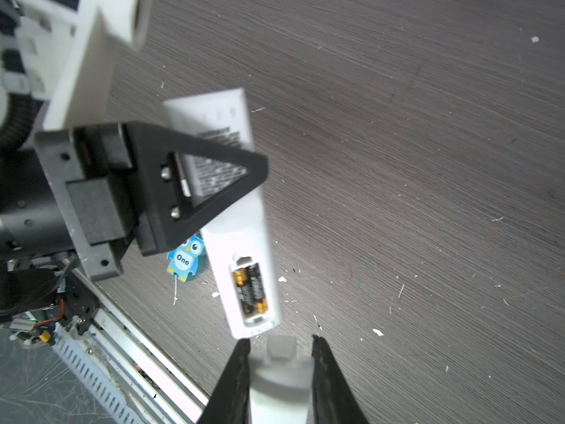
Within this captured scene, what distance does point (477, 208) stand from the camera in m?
0.289

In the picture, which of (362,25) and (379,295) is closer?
(379,295)

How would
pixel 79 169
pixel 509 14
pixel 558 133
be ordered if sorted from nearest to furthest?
pixel 79 169 < pixel 558 133 < pixel 509 14

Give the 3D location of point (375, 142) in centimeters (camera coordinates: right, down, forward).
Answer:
(12.6, -8.8, 32.3)

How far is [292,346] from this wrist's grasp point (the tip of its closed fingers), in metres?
0.006

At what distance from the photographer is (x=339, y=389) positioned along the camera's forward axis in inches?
2.54

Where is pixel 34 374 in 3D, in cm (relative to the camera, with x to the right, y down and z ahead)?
(-44.0, 27.0, 41.2)

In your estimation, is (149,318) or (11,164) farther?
(149,318)

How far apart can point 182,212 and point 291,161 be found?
231mm

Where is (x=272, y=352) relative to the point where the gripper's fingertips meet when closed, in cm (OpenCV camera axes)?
(-0.2, 0.1, 0.0)

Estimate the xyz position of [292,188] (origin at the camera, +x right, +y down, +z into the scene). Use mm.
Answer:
(14, -32, 343)

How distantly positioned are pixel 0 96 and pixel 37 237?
6.4cm

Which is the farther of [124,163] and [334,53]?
[334,53]

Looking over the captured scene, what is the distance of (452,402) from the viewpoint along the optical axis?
10.80 inches

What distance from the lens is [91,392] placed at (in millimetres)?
382

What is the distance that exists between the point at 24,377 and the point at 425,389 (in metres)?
0.654

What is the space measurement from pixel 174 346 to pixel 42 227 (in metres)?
0.310

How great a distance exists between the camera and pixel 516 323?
0.269 m

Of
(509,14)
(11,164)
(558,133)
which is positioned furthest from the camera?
(509,14)

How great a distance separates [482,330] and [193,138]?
35.7 cm

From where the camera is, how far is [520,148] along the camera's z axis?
0.285 meters

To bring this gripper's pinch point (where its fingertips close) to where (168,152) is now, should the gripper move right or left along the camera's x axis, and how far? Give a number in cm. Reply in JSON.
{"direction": "left", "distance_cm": 5.9}

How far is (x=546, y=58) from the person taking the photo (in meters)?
0.288

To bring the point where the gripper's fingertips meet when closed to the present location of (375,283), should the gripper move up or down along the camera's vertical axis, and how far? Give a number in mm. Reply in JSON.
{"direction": "down", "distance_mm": 35}

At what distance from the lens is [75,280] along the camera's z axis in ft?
1.337

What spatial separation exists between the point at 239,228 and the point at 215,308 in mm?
229

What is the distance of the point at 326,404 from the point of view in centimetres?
6.1
